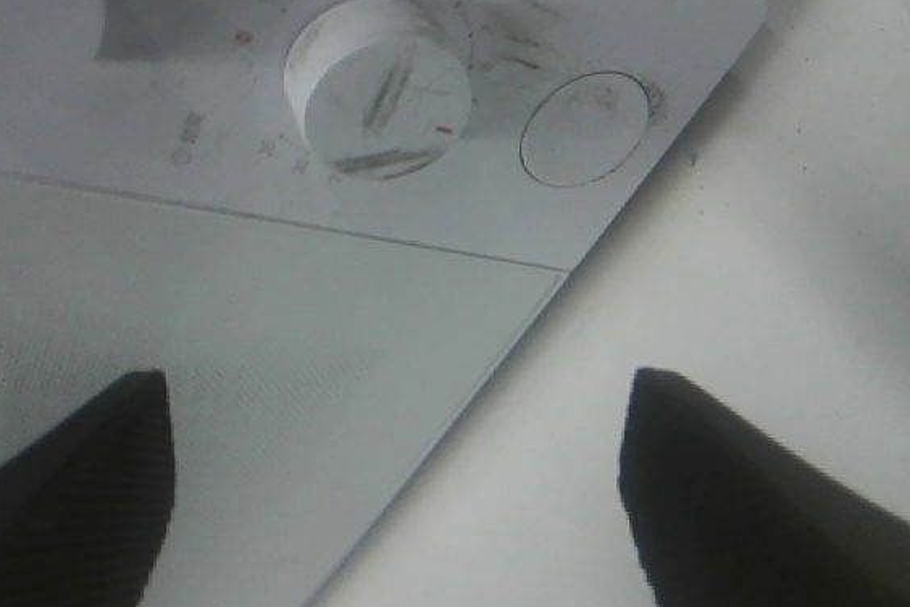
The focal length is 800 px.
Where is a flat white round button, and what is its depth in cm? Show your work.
Location: (588, 131)
Opposite edges: (537, 178), (635, 80)
Span in pixels = √((635 - 537)² + (178 - 80)²) = 139 px
Actual span ≈ 3.4 cm
Depth = focal length · actual span / span in pixels = 800 · 3.4 / 139 = 19.6 cm
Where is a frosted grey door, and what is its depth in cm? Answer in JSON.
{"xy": [121, 284], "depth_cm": 19.8}
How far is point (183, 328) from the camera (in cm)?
21.4
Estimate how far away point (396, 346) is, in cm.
24.4
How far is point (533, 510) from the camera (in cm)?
26.4
